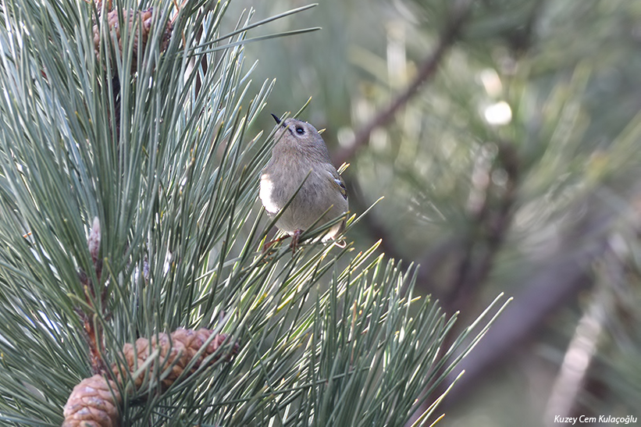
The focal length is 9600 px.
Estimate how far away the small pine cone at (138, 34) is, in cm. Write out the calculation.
Opposite edges: (93, 32), (172, 32)
True span ≈ 4.1 cm
Apparent span = 172 − 93 = 79 px
Depth = focal length × true span ÷ apparent span = 9600 × 4.1 ÷ 79 = 498.2 cm
